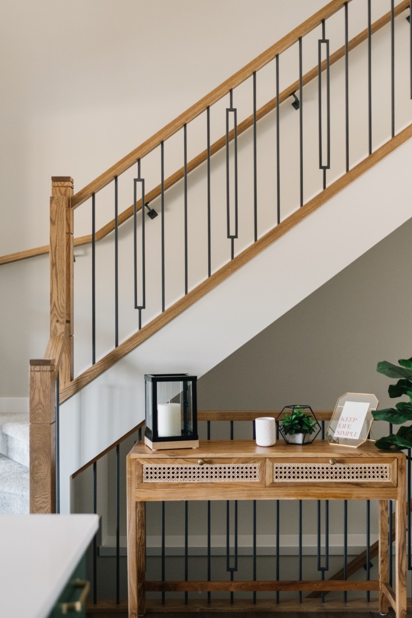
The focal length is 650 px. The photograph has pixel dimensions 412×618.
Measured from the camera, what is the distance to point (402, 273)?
453 cm

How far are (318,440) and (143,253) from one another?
4.29 ft

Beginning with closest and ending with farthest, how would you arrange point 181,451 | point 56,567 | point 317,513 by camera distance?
point 56,567
point 181,451
point 317,513

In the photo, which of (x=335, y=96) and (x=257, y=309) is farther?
(x=335, y=96)

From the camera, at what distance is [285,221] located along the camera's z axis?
3.15m

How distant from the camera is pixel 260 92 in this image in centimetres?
430

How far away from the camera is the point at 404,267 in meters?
4.53

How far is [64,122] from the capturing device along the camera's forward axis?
168 inches

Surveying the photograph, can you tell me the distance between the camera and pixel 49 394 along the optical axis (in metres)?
2.79

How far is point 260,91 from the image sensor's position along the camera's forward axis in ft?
14.1

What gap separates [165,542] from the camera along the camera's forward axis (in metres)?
4.44

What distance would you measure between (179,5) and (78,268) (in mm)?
1835

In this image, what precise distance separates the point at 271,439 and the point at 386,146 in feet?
4.94

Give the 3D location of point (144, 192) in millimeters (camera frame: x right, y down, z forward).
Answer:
(-366, -689, 3920)

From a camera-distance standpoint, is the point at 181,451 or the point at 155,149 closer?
the point at 181,451

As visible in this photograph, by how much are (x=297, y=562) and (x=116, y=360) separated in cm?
234

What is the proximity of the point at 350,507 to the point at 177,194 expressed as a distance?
2425mm

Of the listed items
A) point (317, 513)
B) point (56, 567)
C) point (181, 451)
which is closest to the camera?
point (56, 567)

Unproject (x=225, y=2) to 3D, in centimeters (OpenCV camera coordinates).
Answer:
(13, -201, 433)

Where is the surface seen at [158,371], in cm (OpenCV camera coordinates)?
(-23, 31, 318)

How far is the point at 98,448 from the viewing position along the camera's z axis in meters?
3.13

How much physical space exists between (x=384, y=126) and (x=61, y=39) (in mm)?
2166
